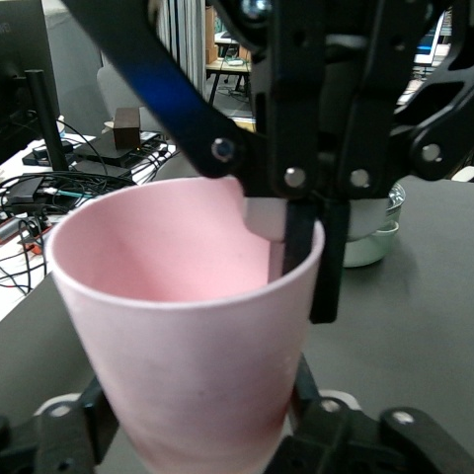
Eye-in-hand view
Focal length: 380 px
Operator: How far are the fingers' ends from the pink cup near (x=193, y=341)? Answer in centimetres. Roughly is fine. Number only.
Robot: 9
